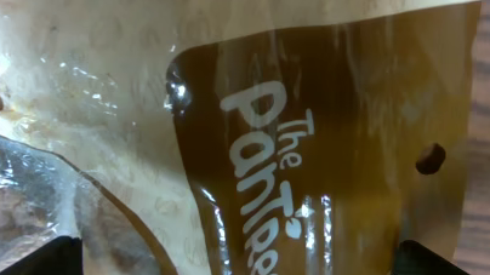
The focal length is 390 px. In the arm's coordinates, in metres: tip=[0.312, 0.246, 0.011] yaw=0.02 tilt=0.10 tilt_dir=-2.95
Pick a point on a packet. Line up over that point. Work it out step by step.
Packet: at (223, 39)
Spot straight below the gripper: (240, 252)
Offset right in the image ≈ -0.005 m
Offset up in the image ≈ 0.051 m
Image right, in the arm's axes = (cos(yaw), sin(yaw)) = (cos(0.02), sin(0.02)) = (1.000, 0.020)
Image up, in the arm's axes = (-sin(yaw), cos(yaw)) = (-0.020, 1.000)
Move = offset right × image right + offset up × image up = -0.005 × (1.000, 0.020) + 0.051 × (-0.020, 1.000) = (-0.006, 0.051) m
New position = tip + move = (0.312, 0.246) + (-0.006, 0.051) = (0.306, 0.297) m
Distance to move = √((-0.006)² + 0.051²) = 0.051 m
Lined up already (within 0.02 m)? 0.051 ≥ 0.02, so no
